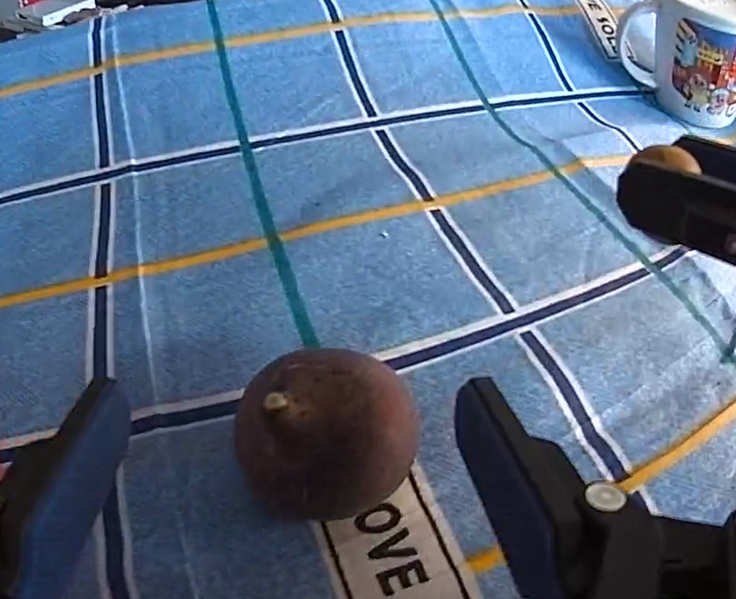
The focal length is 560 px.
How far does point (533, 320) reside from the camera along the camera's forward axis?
213 mm

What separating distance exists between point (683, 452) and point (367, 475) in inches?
4.61

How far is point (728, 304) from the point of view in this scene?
0.216 m

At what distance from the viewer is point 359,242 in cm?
24.4

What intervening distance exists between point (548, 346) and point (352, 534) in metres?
0.102

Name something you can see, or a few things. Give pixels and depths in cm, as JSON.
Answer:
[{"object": "dark purple fruit", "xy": [324, 432], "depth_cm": 13.5}]

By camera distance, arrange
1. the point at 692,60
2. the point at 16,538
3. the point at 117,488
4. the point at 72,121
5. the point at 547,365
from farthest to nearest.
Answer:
the point at 692,60 > the point at 72,121 > the point at 547,365 > the point at 117,488 > the point at 16,538

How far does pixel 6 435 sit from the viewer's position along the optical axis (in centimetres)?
16.2

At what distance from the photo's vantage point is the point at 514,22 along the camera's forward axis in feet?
1.191

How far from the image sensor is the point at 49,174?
26.1 cm

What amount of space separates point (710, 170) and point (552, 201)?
0.128 metres

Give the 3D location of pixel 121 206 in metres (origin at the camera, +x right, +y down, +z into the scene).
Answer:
(-0.123, -0.045, 0.255)

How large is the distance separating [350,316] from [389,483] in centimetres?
8.4

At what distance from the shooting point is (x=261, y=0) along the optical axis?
0.327 metres

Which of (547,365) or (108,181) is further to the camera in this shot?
(108,181)

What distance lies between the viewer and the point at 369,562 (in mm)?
146

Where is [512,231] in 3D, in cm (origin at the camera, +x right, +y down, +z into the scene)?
(6.8, -3.0, 25.1)

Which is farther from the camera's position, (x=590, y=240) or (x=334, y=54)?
(x=334, y=54)
